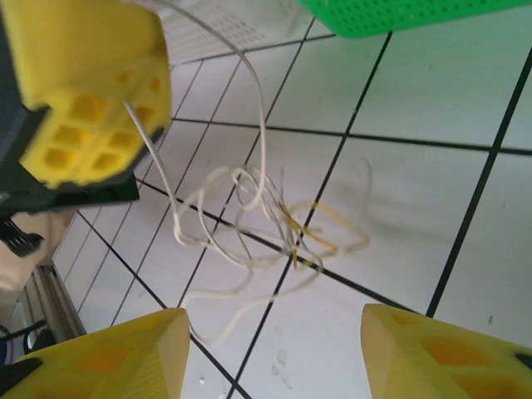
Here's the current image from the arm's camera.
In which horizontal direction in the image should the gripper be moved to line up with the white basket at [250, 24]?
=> Left
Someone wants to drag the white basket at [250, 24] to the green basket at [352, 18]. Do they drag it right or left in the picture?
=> Right
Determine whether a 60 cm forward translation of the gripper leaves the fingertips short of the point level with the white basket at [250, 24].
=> No
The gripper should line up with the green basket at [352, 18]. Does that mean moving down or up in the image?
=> Up
